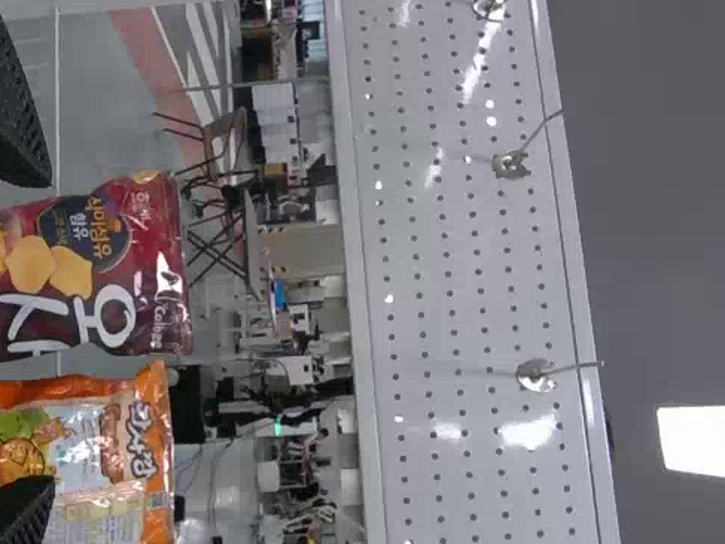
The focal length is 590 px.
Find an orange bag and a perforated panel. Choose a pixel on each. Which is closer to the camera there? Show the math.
Orange bag: pixel (85, 459), depth ≈ 42.3 cm
Perforated panel: pixel (457, 348), depth ≈ 47.2 cm
Depths: 42.3 < 47.2
Closer to the camera: orange bag
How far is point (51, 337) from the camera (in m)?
0.434
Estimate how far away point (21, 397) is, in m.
0.426
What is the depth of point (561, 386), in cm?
46.2
